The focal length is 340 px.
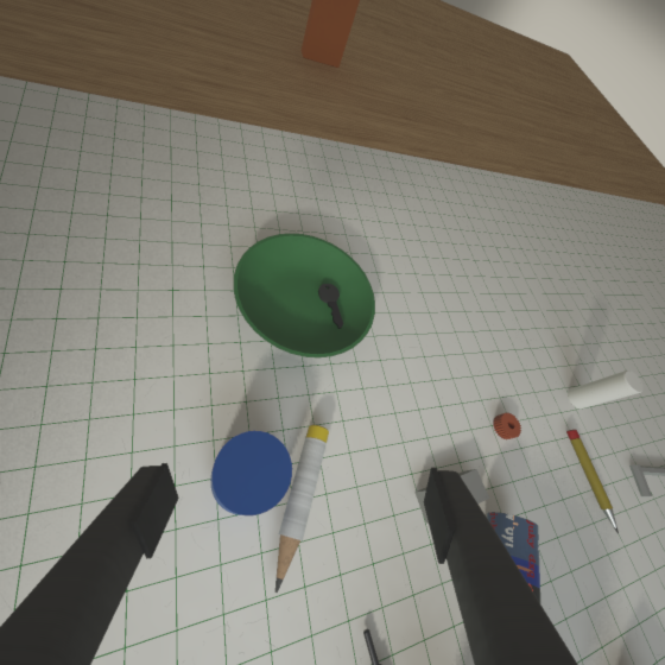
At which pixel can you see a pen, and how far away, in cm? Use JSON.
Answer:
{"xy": [591, 476], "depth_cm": 29.9}

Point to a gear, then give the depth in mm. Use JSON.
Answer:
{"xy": [507, 425], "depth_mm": 290}

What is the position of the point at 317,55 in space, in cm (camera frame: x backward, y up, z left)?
(-212.2, 174.5, 9.3)

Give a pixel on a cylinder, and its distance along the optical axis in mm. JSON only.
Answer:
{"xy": [251, 474], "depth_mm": 185}

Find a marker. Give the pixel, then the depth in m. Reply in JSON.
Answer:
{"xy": [301, 499], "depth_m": 0.206}

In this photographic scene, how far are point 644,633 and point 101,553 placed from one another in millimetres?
384

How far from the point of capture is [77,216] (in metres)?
0.257

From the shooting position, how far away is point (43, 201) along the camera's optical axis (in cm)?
25.3

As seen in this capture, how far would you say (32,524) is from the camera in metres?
0.173

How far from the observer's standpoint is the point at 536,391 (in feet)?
1.093

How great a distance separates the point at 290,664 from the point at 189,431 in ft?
0.455

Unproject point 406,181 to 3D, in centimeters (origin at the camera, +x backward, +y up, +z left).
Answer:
(-42.3, 19.0, -9.3)

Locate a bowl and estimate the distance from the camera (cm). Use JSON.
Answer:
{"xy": [293, 298], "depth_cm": 28.3}

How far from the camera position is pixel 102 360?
21.8 cm

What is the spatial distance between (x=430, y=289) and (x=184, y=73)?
200.1 centimetres

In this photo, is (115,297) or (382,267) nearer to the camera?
(115,297)

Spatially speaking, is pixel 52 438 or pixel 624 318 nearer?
pixel 52 438

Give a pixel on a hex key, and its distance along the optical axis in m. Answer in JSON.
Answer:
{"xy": [641, 480], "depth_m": 0.317}

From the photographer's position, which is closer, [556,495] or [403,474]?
[403,474]

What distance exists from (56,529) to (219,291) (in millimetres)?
172

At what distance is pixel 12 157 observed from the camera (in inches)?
10.28

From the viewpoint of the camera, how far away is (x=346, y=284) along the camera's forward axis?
301 mm

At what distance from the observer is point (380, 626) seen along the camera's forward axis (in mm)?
203
